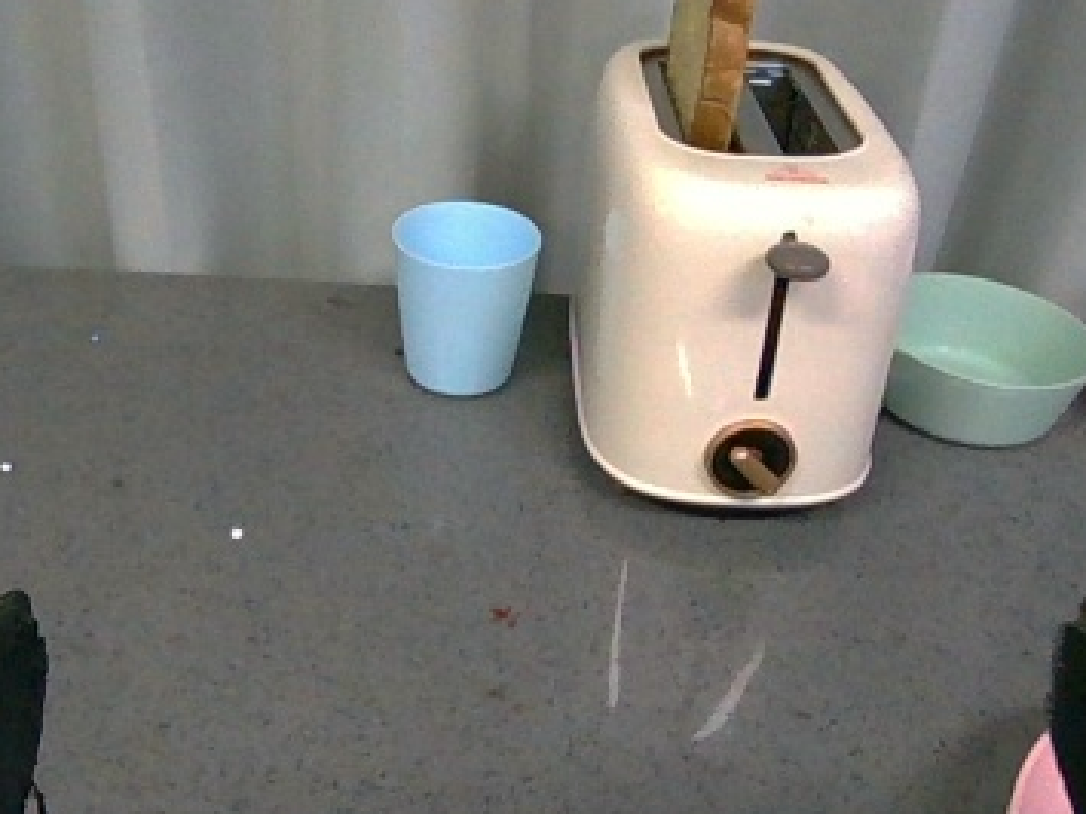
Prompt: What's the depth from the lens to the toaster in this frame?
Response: Estimated at 50.6 cm.

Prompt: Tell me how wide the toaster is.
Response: About 13.9 cm across.

